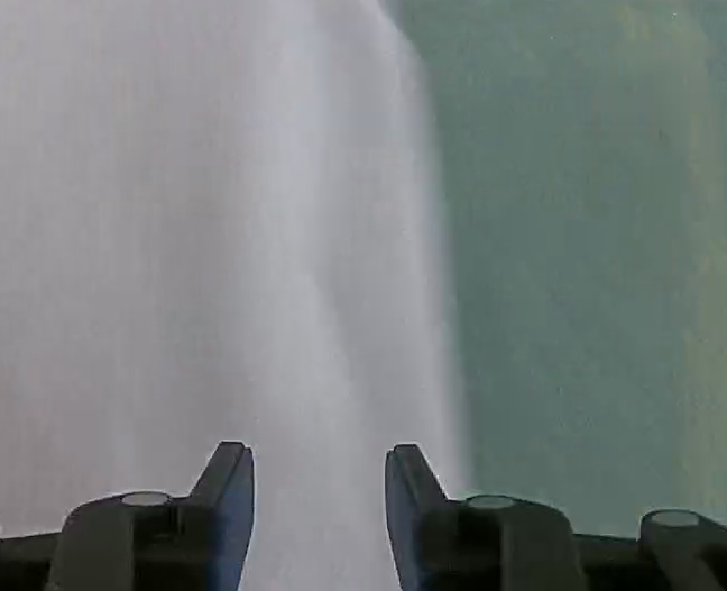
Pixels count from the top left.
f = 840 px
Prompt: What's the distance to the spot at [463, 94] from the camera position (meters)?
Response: 0.225 meters

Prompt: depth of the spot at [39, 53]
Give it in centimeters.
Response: 29.2 centimeters

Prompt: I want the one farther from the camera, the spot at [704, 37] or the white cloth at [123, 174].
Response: the white cloth at [123, 174]

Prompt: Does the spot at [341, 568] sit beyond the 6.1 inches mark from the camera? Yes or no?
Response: yes

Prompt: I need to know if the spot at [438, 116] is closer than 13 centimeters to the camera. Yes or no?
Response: no

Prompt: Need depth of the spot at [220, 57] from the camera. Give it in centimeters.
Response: 25.7 centimeters

